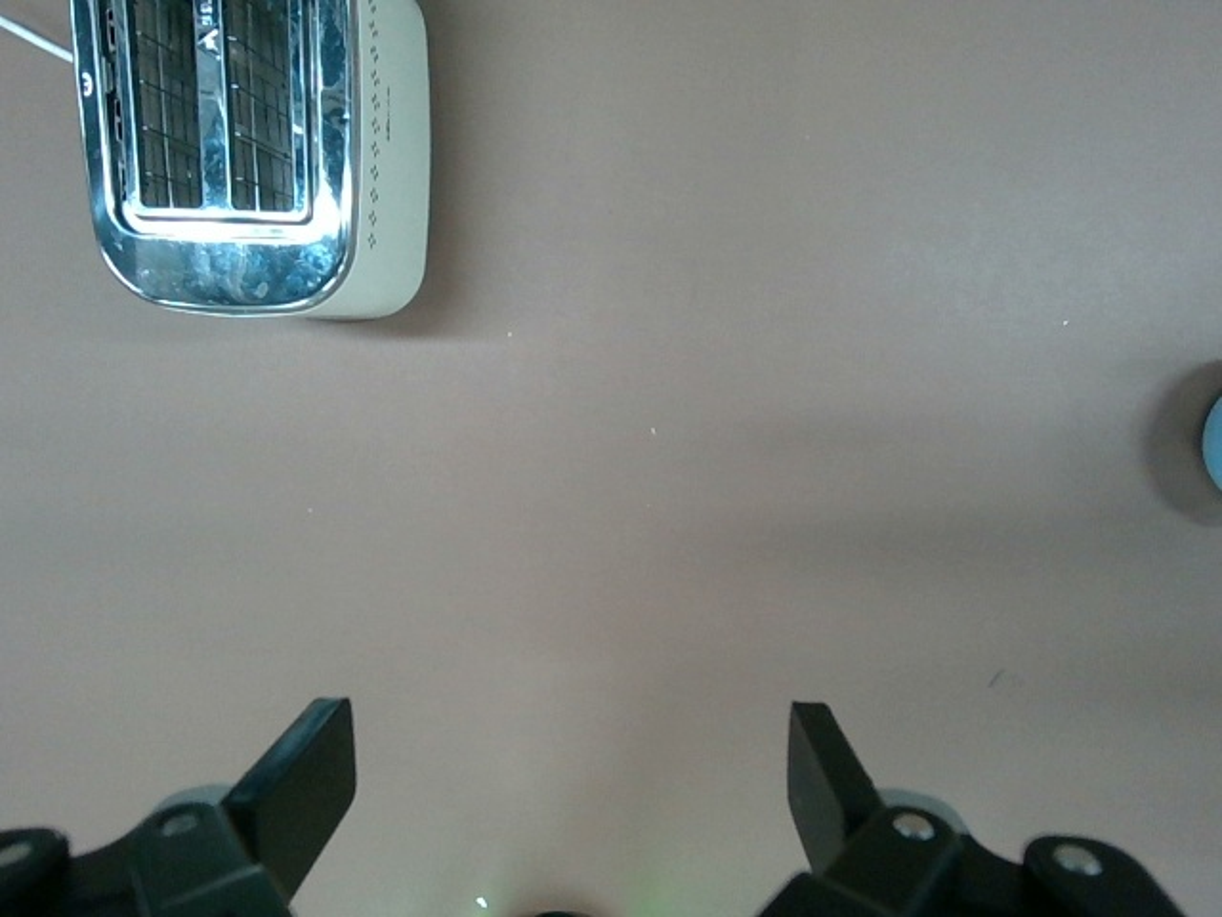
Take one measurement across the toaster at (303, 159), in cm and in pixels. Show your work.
True span ≈ 20.7 cm
Opposite edges: (86, 159), (428, 159)
Span in pixels = 428 - 86 = 342 px
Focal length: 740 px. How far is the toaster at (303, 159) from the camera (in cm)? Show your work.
Distance = focal length * true span / span in pixels = 740 * 20.7 / 342 = 44.8 cm
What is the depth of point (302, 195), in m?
0.41
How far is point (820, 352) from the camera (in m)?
0.60
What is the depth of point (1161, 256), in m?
0.58
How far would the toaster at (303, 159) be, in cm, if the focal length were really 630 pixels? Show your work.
Distance = focal length * true span / span in pixels = 630 * 20.7 / 342 = 38.1 cm
